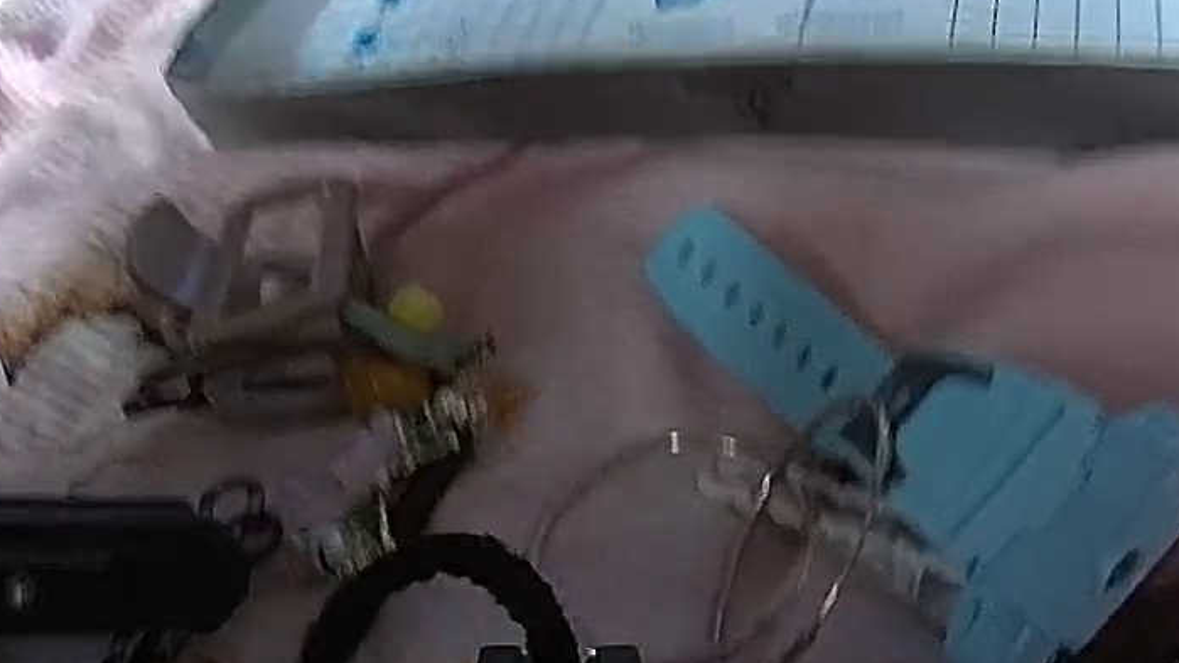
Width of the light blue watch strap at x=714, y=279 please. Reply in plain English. 2.1 cm or so.
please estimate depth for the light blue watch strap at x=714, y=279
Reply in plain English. It's about 18.1 cm away.
